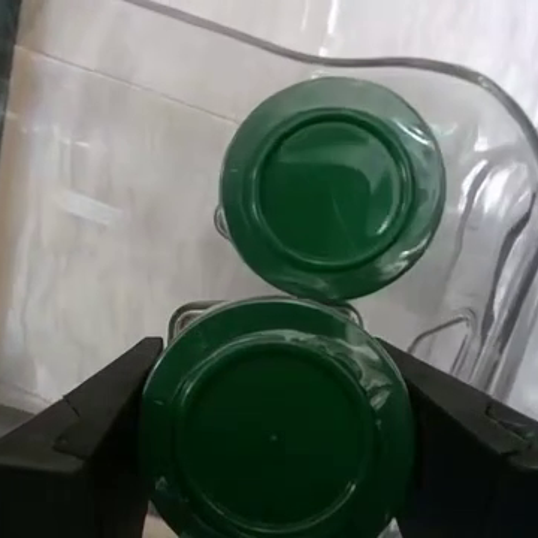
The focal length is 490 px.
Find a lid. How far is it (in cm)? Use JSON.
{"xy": [278, 419], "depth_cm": 7.4}
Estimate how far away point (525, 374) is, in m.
0.196
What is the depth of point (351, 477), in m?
0.073
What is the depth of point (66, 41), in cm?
22.9
